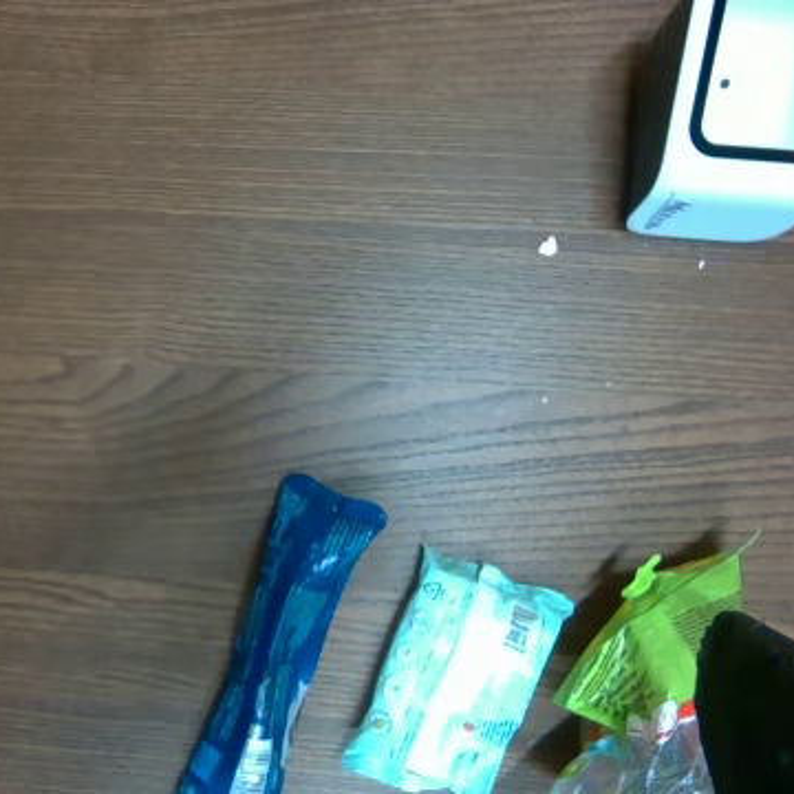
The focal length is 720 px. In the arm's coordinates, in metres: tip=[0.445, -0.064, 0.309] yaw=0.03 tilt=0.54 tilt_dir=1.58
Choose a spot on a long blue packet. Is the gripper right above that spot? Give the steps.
Long blue packet: at (329, 526)
Where the gripper would land: (300, 508)
Gap right in the image ~ 0.015 m
Gap up in the image ~ -0.007 m
Image right, in the arm's axes = (cos(yaw), sin(yaw)) = (cos(0.03), sin(0.03)) = (1.000, 0.030)
Image up, in the arm's axes = (-sin(yaw), cos(yaw)) = (-0.030, 1.000)
Move = gap right * image right + gap up * image up = 0.015 * (1.000, 0.030) + (-0.007) * (-0.030, 1.000) = (0.015, -0.007) m
Goal = tip + move = (0.445, -0.064) + (0.015, -0.007) = (0.460, -0.071) m
Length of the move = sqrt(0.015**2 + (-0.007)**2) = 0.017 m
Lined up (within 0.02 m)? 0.017 < 0.02, so yes
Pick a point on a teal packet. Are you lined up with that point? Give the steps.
Teal packet: at (479, 625)
Where the gripper would land: (300, 508)
Gap right in the image ~ 0.094 m
Gap up in the image ~ -0.058 m
Image right, in the arm's axes = (cos(yaw), sin(yaw)) = (cos(0.03), sin(0.03)) = (1.000, 0.030)
Image up, in the arm's axes = (-sin(yaw), cos(yaw)) = (-0.030, 1.000)
Move = gap right * image right + gap up * image up = 0.094 * (1.000, 0.030) + (-0.058) * (-0.030, 1.000) = (0.096, -0.055) m
Goal = tip + move = (0.445, -0.064) + (0.096, -0.055) = (0.541, -0.119) m
Length of the move = sqrt(0.096**2 + (-0.055)**2) = 0.111 m
Lined up (within 0.02 m)? 0.111 >= 0.02, so no
